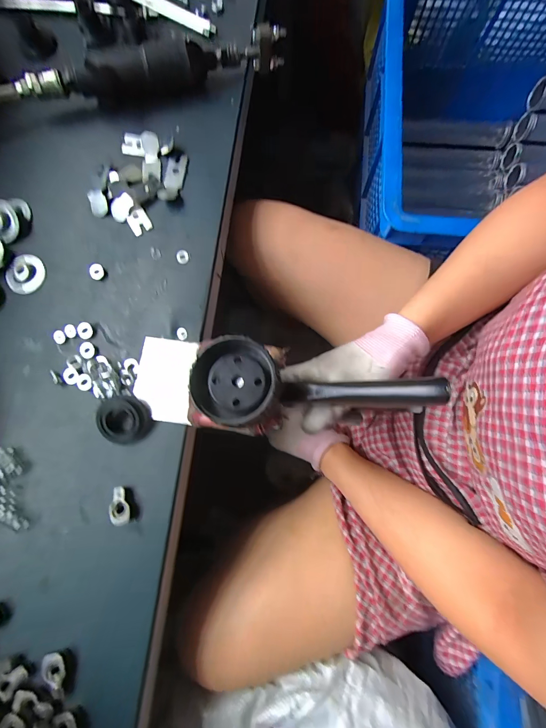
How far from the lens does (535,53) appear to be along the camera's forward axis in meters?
0.627

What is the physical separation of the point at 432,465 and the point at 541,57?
902mm

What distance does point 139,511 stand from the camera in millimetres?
265

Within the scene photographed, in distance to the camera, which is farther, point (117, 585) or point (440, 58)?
point (440, 58)

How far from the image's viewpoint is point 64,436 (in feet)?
0.931

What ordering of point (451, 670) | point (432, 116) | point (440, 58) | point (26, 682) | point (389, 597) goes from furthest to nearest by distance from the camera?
1. point (432, 116)
2. point (440, 58)
3. point (451, 670)
4. point (389, 597)
5. point (26, 682)

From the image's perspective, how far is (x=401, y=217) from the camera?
0.392 metres

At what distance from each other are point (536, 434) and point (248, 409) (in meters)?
0.183

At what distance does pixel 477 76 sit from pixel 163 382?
952 millimetres

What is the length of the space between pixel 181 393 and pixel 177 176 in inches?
9.39

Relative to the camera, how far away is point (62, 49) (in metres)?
0.383

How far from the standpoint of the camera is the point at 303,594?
31.8 cm

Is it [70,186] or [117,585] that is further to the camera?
[70,186]

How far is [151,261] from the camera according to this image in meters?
0.312

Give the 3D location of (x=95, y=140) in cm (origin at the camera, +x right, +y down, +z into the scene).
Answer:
(-20.3, -25.5, 34.6)

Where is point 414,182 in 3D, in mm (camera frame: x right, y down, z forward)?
(373, -478, 799)

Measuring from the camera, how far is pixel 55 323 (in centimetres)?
30.0

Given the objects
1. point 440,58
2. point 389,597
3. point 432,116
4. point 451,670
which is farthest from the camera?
point 432,116

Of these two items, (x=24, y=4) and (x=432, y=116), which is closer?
(x=24, y=4)

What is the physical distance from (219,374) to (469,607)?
0.919 feet

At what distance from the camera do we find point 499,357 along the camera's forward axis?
0.225 metres

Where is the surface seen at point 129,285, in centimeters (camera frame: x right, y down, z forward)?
(-14.5, -8.0, 30.7)

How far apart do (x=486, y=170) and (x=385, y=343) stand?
855mm
